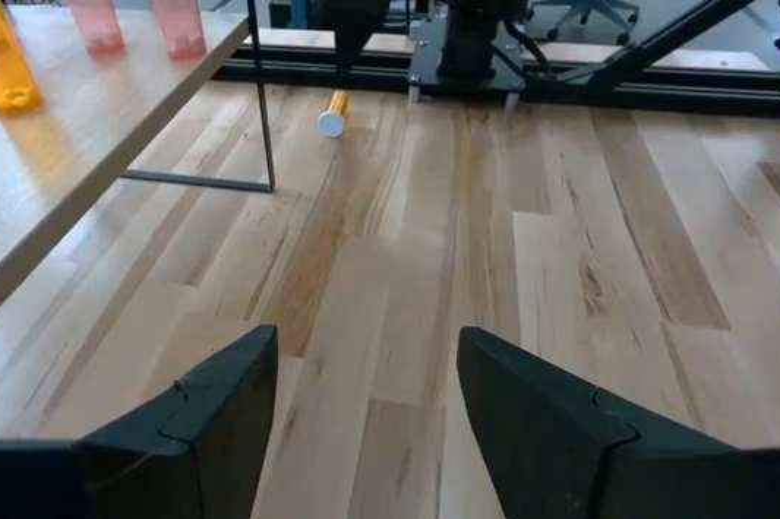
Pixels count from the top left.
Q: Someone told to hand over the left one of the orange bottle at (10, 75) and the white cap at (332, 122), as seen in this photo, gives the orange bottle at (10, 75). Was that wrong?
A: no
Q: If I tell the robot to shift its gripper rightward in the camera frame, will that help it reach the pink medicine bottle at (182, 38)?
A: no
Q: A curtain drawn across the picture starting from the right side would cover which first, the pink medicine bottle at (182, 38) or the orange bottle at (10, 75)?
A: the pink medicine bottle
